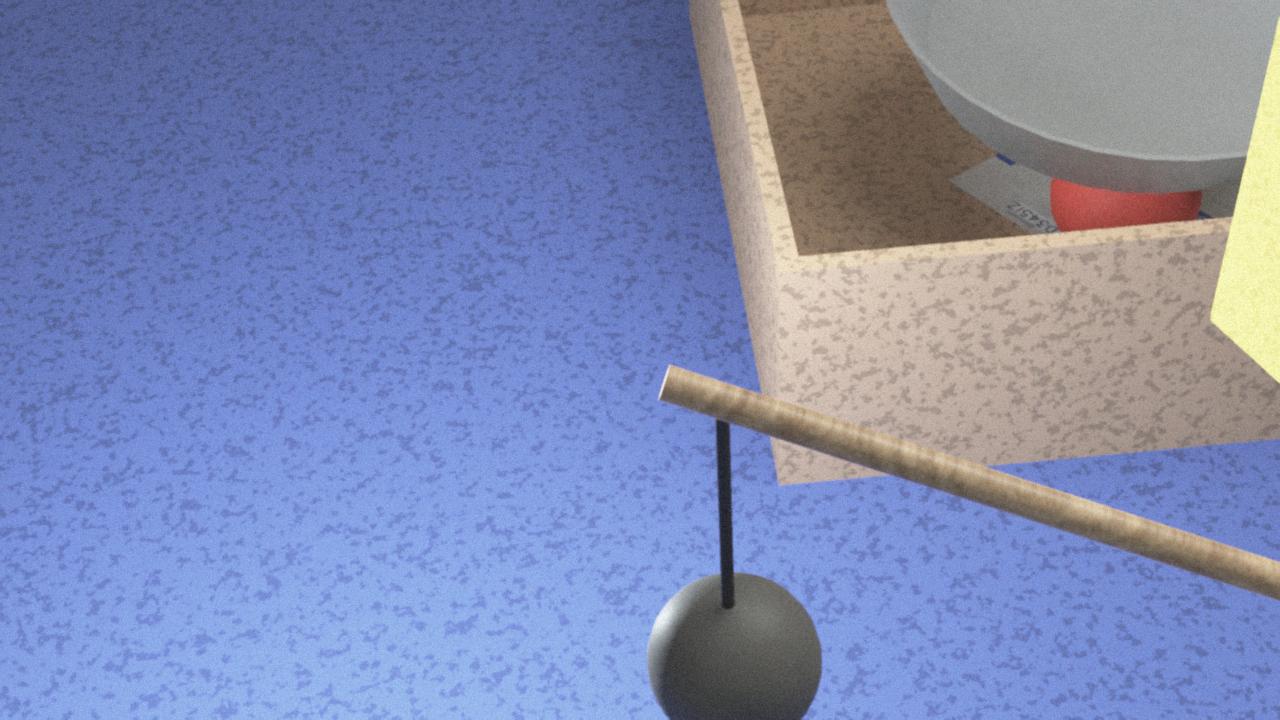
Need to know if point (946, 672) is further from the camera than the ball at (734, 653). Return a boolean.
true
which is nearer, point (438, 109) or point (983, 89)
Point (983, 89) is nearer.
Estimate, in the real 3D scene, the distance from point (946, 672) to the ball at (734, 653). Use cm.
Approximately 41.4 cm.
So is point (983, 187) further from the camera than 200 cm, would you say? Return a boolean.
false
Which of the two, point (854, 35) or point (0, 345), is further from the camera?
point (854, 35)
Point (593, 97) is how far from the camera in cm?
About 96.2 cm.
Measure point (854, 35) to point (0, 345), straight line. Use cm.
About 51.2 cm, straight-line.
